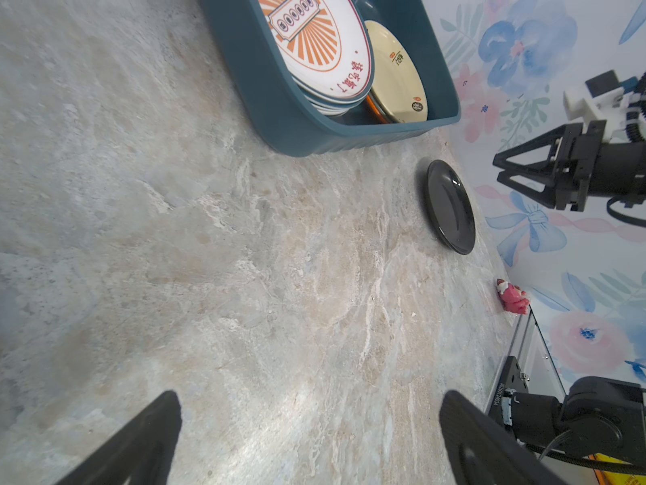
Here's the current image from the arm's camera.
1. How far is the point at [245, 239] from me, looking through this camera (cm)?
21.2 cm.
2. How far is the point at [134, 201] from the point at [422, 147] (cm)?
43.5 cm.
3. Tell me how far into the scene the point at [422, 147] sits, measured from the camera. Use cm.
46.9 cm.
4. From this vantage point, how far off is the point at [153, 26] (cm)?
20.5 cm.
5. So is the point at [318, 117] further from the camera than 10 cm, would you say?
Yes.
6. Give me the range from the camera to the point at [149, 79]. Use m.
0.193 m.
